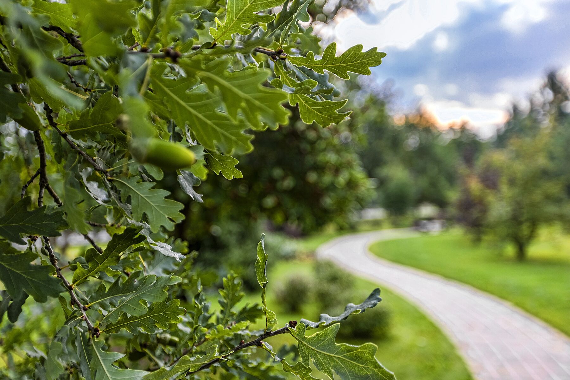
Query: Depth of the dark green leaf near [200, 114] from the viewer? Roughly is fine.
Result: 281 millimetres
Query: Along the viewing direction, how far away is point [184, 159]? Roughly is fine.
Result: 236 millimetres
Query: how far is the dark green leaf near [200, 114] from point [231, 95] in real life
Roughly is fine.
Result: 25 millimetres
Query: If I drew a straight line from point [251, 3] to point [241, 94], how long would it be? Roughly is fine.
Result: 121 millimetres
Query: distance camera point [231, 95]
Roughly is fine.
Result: 271 millimetres
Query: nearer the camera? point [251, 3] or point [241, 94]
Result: point [241, 94]
